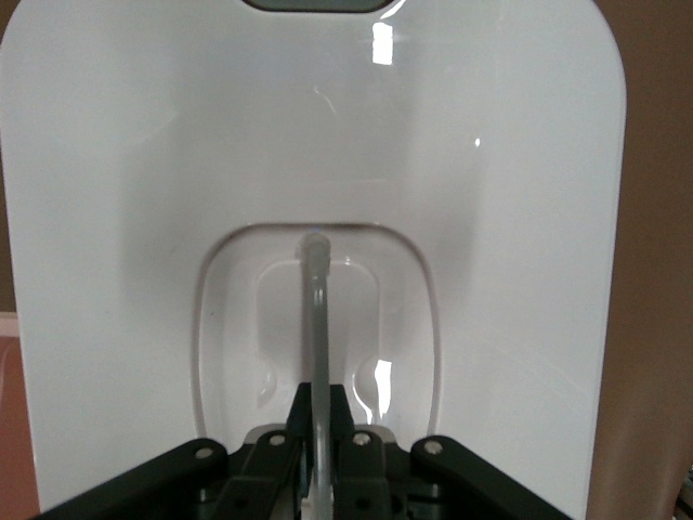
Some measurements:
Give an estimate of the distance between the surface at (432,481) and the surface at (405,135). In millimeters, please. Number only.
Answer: 112
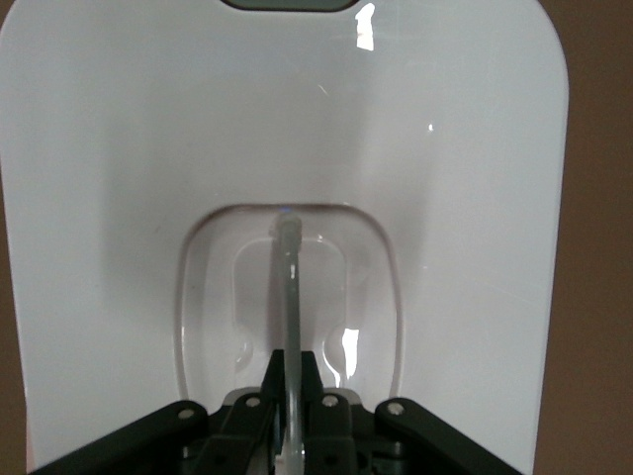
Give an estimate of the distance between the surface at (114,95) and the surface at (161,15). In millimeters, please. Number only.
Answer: 35
